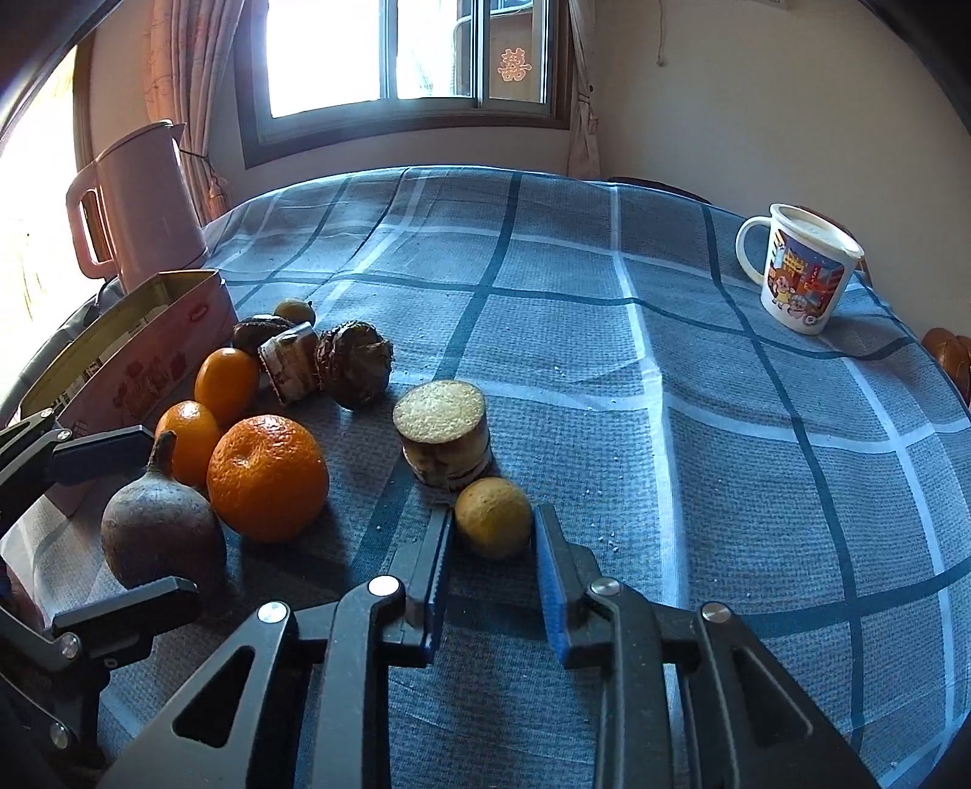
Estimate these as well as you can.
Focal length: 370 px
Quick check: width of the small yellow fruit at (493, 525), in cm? 2.4 centimeters.
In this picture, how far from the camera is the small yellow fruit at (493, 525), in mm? 107 millimeters.
